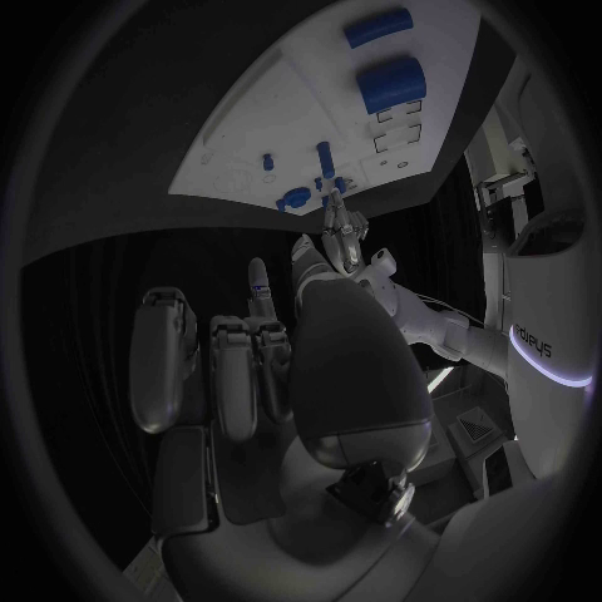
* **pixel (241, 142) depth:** 15 cm.
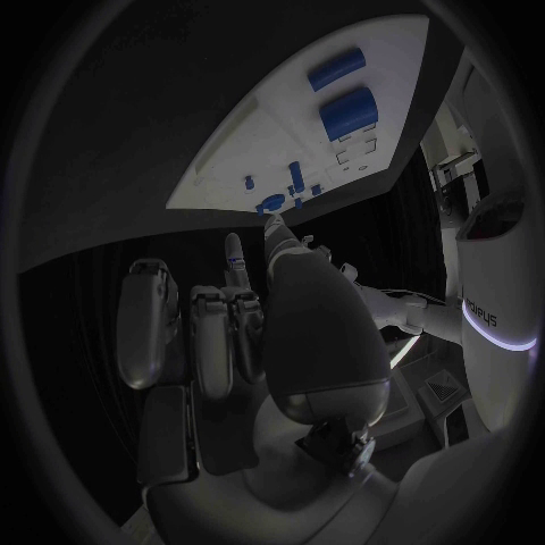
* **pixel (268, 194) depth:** 35 cm.
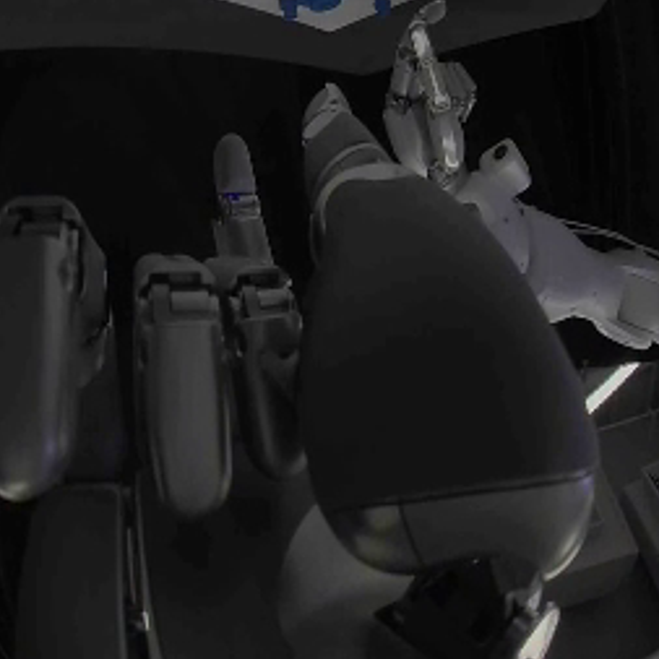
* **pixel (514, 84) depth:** 102 cm.
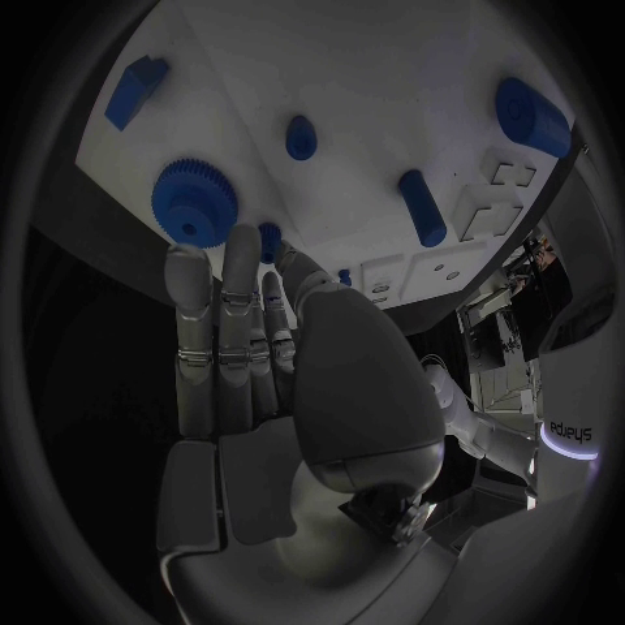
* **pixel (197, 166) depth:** 8 cm.
